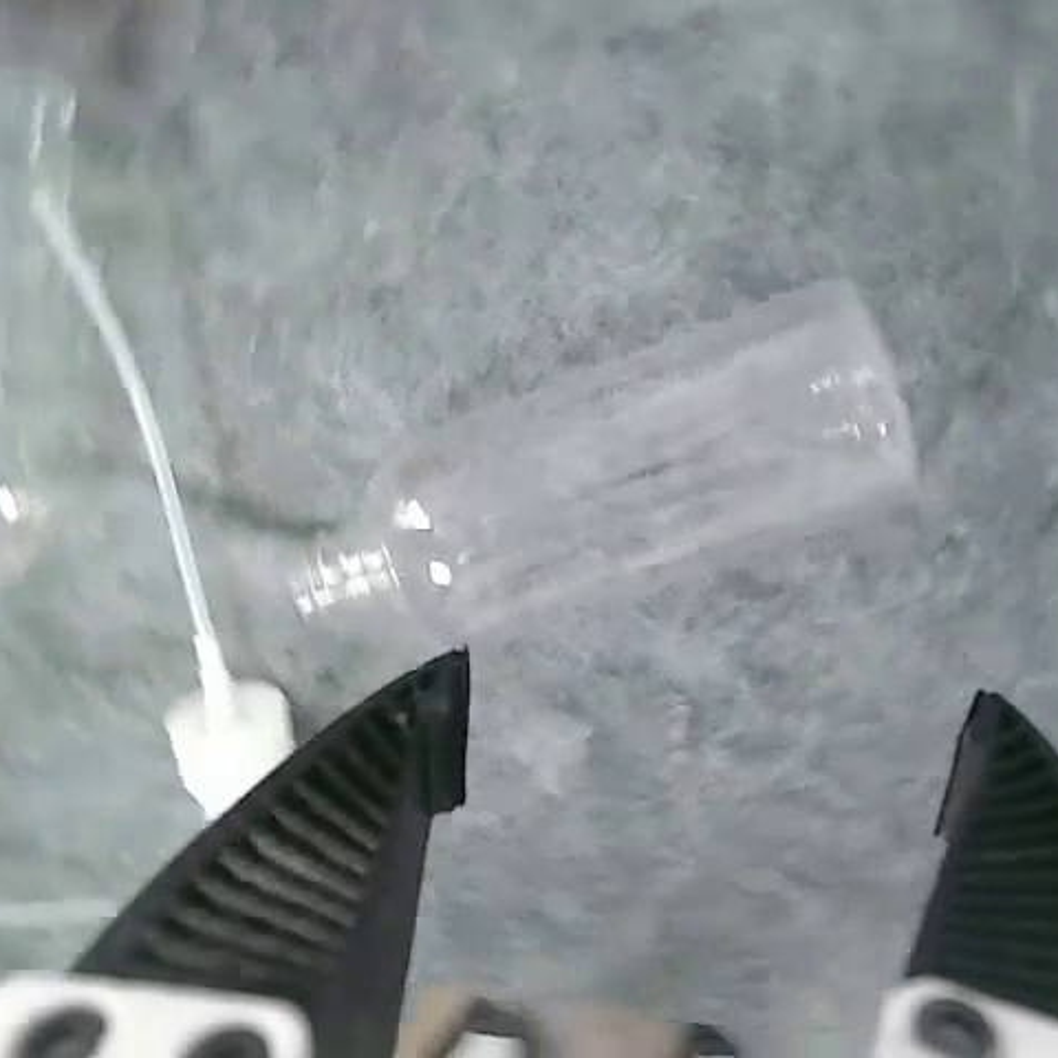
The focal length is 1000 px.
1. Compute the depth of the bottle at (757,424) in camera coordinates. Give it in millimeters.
195 millimeters
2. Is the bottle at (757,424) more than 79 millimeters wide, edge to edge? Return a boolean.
false
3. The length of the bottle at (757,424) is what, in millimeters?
129 millimeters
